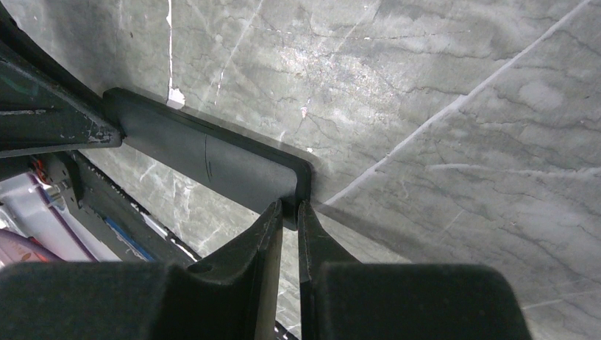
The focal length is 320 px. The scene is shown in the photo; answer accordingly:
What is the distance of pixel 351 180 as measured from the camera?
13.6 cm

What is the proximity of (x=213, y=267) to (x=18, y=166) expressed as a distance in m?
0.394

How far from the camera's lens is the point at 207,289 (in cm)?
4.3

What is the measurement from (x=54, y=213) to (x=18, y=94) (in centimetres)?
33.4

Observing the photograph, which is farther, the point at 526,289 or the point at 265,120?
the point at 265,120

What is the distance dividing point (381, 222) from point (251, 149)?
0.068m

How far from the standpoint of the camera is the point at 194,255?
0.851 ft

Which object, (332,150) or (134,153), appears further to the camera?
(134,153)

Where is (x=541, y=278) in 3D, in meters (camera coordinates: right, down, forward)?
(0.083, 0.038, 0.109)

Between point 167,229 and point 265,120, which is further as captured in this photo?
point 167,229

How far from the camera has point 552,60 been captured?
8.2cm

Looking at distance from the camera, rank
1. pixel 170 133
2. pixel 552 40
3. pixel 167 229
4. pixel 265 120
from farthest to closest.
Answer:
1. pixel 167 229
2. pixel 170 133
3. pixel 265 120
4. pixel 552 40

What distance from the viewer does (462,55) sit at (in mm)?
93

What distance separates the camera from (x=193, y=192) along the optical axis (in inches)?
8.52

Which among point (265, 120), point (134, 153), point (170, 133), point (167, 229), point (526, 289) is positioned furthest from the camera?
point (167, 229)

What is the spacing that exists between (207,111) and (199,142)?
0.017m

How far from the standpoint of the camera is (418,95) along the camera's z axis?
106 mm

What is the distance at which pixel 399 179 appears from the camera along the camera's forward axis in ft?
0.405

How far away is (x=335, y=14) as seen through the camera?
0.358 feet

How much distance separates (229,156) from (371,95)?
78mm

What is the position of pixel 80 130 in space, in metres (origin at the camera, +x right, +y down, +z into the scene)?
(-0.133, -0.024, 0.191)

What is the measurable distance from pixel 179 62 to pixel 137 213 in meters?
0.175

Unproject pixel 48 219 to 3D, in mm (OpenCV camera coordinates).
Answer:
(-398, 78, 501)
